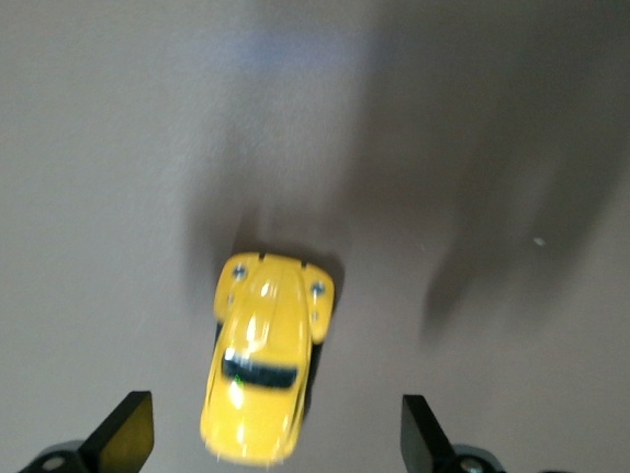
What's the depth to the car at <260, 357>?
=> 15.7 cm
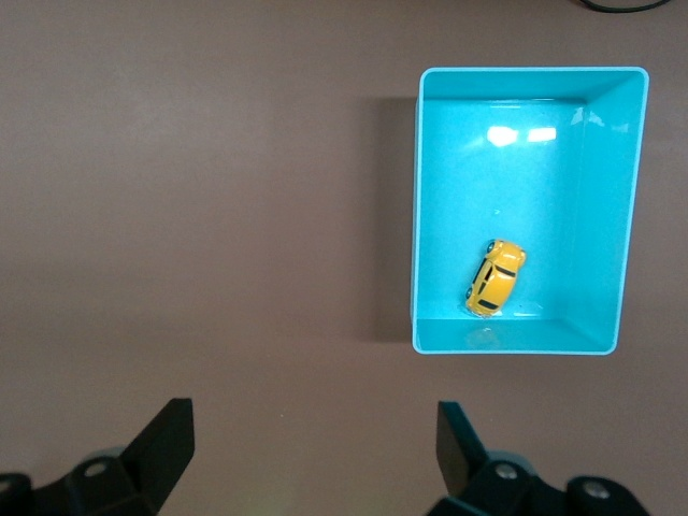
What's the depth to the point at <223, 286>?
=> 58.7 cm
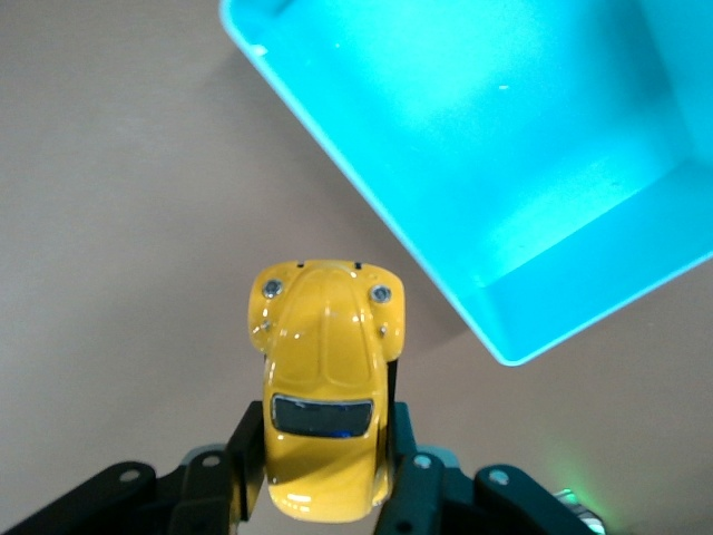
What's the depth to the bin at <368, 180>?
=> 29.1 cm
